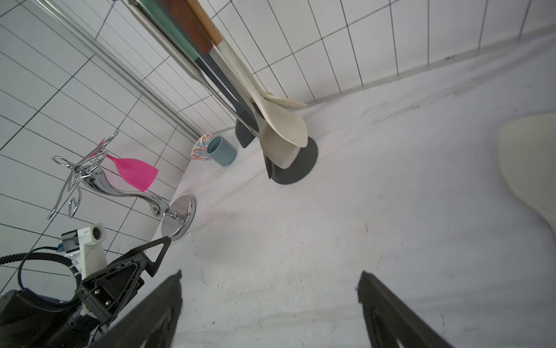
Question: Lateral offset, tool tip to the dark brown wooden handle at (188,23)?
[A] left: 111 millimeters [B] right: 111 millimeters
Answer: [A]

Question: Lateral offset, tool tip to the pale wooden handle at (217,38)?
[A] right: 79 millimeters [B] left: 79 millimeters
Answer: [B]

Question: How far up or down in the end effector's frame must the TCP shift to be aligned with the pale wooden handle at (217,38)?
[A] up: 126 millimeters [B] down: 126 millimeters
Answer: [A]

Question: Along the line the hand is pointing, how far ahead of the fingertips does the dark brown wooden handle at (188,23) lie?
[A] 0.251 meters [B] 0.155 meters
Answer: [A]

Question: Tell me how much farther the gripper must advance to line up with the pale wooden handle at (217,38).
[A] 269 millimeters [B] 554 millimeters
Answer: [A]

